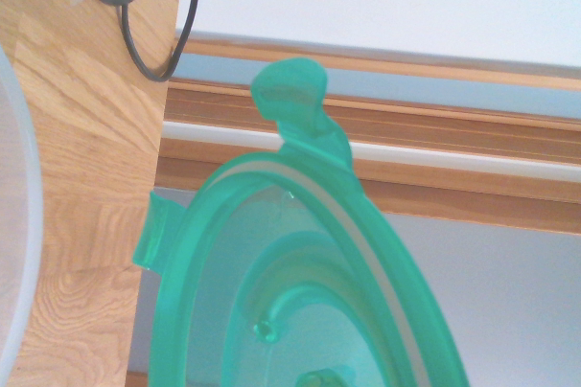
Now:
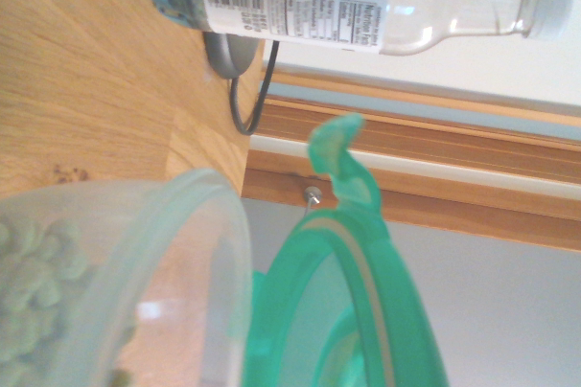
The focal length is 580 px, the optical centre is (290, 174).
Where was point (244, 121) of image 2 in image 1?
[152, 66]
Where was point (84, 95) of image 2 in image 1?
out of view
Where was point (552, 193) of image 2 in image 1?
[536, 176]
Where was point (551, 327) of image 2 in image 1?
[541, 313]
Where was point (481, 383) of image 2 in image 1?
[471, 374]
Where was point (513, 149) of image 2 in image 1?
[492, 131]
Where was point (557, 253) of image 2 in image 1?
[543, 237]
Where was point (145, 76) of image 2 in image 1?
out of view
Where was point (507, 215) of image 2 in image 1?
[491, 200]
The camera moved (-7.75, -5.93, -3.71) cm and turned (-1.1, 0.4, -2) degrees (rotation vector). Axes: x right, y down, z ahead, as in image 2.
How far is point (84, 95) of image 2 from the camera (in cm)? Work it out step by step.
In image 1: out of view, so can't triangulate
Depth by eye ≈ 25.1 cm
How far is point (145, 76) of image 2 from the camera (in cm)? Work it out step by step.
In image 1: out of view, so can't triangulate
Depth by eye ≈ 30.9 cm
